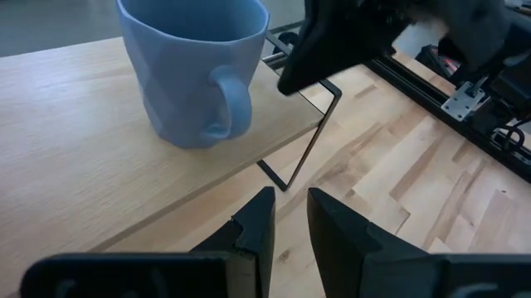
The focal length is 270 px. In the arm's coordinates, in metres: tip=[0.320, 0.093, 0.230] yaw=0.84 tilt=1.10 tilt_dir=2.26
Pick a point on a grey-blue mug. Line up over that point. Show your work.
Grey-blue mug: at (194, 98)
Where the gripper would land: (249, 264)
Error right in the image: about -0.051 m
Error up in the image: about 0.078 m
Image right, in the arm's axes = (cos(yaw), sin(yaw)) = (cos(0.84), sin(0.84)) = (0.667, 0.745)
Image up, in the arm's axes = (-sin(yaw), cos(yaw)) = (-0.745, 0.667)
Move = error right * image right + error up * image up = -0.051 * (0.667, 0.745) + 0.078 * (-0.745, 0.667) = (-0.092, 0.014) m
New position = tip + move = (0.320, 0.093) + (-0.092, 0.014) = (0.228, 0.107) m
Distance to move = sqrt((-0.092)^2 + 0.014^2) = 0.093 m
Lined up before the move (within 0.02 m)? 0.093 >= 0.02, so no
